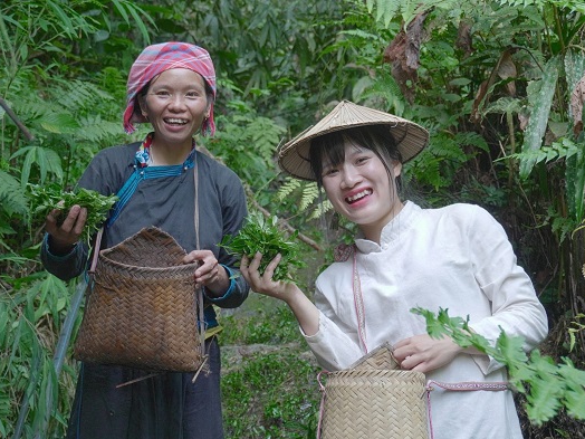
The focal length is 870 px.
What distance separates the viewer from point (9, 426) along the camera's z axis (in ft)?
11.6

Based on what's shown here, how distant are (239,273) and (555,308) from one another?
1396mm

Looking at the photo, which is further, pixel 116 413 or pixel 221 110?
pixel 221 110

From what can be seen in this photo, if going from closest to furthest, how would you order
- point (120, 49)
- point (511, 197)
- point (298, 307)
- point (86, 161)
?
point (298, 307), point (511, 197), point (86, 161), point (120, 49)

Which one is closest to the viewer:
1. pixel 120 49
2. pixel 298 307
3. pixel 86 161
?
pixel 298 307

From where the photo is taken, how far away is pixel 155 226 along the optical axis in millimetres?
2622

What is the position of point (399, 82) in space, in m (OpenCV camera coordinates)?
(0.43, -0.55, 3.47)

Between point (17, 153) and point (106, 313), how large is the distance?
1.77m

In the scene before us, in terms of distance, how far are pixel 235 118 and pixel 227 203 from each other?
259 cm

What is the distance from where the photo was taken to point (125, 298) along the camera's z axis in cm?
241

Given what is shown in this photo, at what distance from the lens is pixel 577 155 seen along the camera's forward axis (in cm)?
284

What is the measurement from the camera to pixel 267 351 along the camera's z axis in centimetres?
471

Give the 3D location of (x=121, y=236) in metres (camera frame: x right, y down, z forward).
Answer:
(-0.52, 0.05, 2.64)

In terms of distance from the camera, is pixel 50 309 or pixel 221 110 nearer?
pixel 50 309

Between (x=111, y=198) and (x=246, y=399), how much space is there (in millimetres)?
1993

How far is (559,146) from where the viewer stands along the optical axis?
279cm

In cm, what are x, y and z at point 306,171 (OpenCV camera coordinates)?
(5, -16, 282)

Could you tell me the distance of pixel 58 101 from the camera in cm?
458

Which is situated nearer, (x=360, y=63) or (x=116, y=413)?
(x=116, y=413)

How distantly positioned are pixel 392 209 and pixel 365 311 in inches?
12.7

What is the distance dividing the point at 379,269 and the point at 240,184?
617 mm

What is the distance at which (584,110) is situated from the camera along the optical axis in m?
2.85

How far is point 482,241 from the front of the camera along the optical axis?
242 centimetres
